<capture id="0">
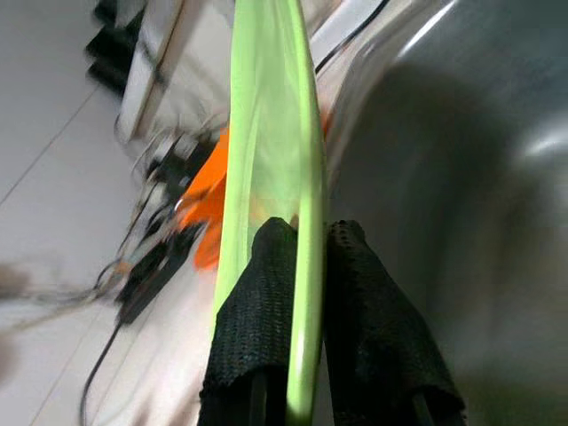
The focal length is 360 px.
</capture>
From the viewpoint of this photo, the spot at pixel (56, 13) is eighty-five centimetres away.
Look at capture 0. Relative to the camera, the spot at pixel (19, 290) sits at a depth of sixty-nine centimetres.
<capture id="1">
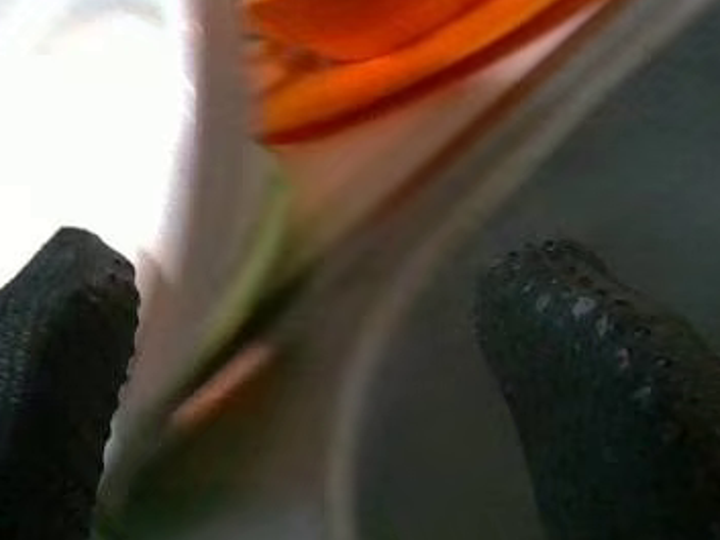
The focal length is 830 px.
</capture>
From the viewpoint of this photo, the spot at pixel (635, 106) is twenty-seven centimetres away.
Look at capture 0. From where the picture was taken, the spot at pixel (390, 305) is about six centimetres away.
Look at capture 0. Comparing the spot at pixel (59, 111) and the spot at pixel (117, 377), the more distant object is the spot at pixel (59, 111).
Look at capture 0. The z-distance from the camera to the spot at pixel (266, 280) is seven centimetres.
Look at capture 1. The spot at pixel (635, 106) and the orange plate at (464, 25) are ten centimetres apart.
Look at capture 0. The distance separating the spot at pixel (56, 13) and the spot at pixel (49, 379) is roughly eighty-three centimetres.
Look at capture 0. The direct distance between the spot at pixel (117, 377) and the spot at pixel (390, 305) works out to sixty centimetres.
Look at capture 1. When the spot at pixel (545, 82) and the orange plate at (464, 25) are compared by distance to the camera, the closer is the spot at pixel (545, 82).
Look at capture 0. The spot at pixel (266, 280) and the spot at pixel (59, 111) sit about ninety-four centimetres from each other.
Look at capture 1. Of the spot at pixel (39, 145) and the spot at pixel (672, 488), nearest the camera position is the spot at pixel (672, 488).
